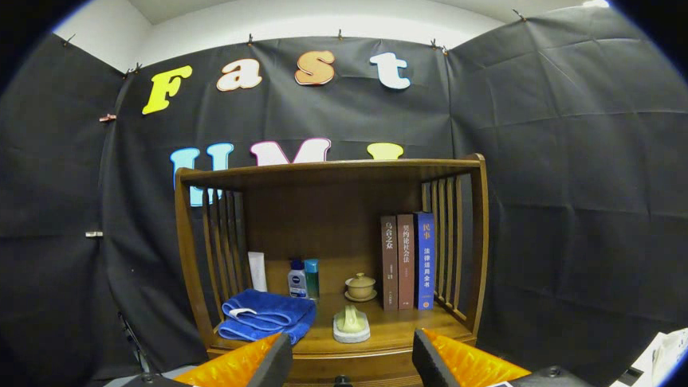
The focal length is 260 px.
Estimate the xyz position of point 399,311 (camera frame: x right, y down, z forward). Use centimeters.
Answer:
(13.3, 32.4, 55.9)

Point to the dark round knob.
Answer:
(343, 385)

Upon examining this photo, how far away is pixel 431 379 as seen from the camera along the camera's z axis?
83 millimetres

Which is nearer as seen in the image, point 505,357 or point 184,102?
point 505,357

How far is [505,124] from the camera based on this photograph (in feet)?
3.094

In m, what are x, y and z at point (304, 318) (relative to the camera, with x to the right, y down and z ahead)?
(-0.088, 0.311, 0.505)

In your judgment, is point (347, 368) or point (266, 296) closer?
point (347, 368)

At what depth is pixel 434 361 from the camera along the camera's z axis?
86 millimetres

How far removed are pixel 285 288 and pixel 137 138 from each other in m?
1.196

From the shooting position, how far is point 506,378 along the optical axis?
0.060 m

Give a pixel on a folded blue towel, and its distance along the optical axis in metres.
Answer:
(265, 315), 0.459 metres

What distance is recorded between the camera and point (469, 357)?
0.273 ft

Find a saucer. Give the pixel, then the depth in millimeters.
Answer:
[360,298], 640 millimeters

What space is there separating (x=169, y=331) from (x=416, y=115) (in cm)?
183.0

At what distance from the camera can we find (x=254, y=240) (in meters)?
0.736

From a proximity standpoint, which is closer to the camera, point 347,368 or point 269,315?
point 347,368

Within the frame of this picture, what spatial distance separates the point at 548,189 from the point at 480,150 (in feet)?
1.334

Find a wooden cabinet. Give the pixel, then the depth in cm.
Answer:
[333, 263], 73.7 cm

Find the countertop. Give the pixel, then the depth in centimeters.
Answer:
[392,327], 47.7 centimeters

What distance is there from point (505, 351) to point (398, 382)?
0.771 m

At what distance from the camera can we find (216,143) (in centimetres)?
108.6

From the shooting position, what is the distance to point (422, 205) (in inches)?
29.81
